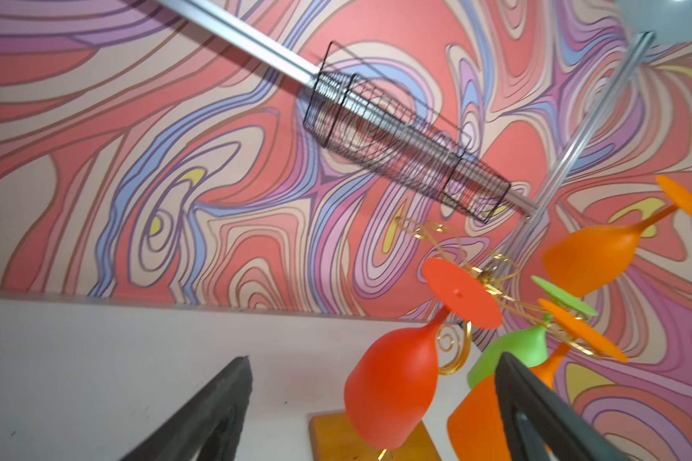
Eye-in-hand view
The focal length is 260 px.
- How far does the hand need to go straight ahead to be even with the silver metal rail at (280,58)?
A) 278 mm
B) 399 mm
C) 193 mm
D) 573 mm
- B) 399 mm
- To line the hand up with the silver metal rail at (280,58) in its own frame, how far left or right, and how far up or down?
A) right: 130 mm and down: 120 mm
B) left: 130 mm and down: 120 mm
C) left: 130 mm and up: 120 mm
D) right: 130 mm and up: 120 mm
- C) left: 130 mm and up: 120 mm
